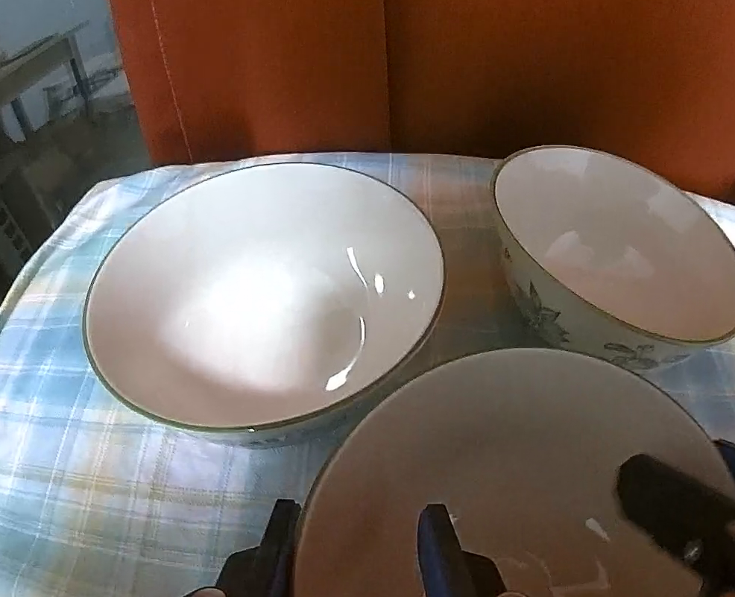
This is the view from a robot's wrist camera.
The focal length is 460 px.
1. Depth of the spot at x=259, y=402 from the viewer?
18.3 centimetres.
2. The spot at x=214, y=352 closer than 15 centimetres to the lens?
No.
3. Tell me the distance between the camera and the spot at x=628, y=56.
24.3 centimetres.
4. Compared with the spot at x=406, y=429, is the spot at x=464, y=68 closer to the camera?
No.
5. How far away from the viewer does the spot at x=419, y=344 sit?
12.5 centimetres.
